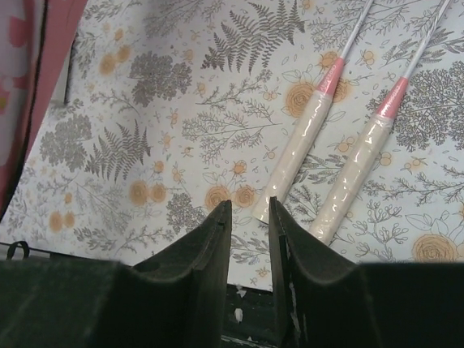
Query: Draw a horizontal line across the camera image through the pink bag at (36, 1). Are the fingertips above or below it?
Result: below
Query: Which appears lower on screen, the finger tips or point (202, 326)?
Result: point (202, 326)
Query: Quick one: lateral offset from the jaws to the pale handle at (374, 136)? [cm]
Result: right 12.6
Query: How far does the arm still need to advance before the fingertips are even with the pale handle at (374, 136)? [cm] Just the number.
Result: 15.4
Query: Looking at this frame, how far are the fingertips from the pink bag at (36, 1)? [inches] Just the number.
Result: 11.4
